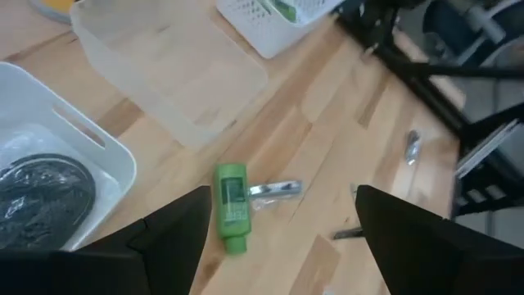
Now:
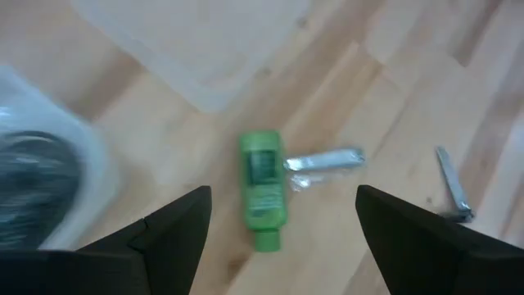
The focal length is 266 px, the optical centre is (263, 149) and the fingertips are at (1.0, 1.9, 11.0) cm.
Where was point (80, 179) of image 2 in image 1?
[92, 195]
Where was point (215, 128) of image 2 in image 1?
[196, 161]
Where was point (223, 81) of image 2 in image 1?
[203, 127]
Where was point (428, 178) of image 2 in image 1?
[346, 205]
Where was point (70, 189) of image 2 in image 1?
[86, 201]
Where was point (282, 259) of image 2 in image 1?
[247, 261]
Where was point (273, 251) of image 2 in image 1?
[240, 253]
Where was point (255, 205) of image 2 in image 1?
[228, 217]
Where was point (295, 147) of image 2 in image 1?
[254, 179]
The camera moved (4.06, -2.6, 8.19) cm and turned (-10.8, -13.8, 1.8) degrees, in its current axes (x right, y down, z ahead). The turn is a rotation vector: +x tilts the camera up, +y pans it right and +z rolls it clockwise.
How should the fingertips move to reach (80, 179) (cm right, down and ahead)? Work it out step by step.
In image 1: (92, 195)
Lens distortion: small
Without the rotation = (92, 195) rotated by (10.8, 13.8, -1.8) degrees = (174, 146)
Parallax in x = 174 - 80 = 94 px
Pixels from centre = 174 - 263 = -89 px
Depth = (focal length × move right - pixels from centre × move ahead) / parallax = (266 × 4.06 - (-89) × 8.19) / 94 = (1079.96 - (-728.91)) / 94 = 1808.87 / 94 = 19.2 cm
Right of the camera ≈ -13.4 cm
Down from the camera ≈ 2.2 cm
From the fingertips = (right, down, depth) - fingertips = (-13.4, 2.2, 19.2) - (1.0, 1.9, 11.0) = (-14.4, 0.3, 8.2) cm
Between the fingers? no
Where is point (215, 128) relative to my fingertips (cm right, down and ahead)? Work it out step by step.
In image 1: (196, 161)
Lens distortion: small
Without the rotation = (196, 161) rotated by (10.8, 13.8, -1.8) degrees = (261, 112)
Parallax in x = 261 - 215 = 46 px
Pixels from centre = 261 - 263 = -2 px
Depth = (focal length × move right - pixels from centre × move ahead) / parallax = (266 × 4.06 - (-2) × 8.19) / 46 = (1079.96 - (-16.38)) / 46 = 1096.34 / 46 = 23.8 cm
Right of the camera = (x - centre x) × depth / focal length = (215 - 263) × 23.8 / 266 = -4.3 cm
Down from the camera = (y - centre y) × depth / focal length = (128 - 149) × 23.8 / 266 = -1.9 cm
From the fingertips = (right, down, depth) - fingertips = (-4.3, -1.9, 23.8) - (1.0, 1.9, 11.0) = (-5.3, -3.8, 12.8) cm
Between the fingers? no
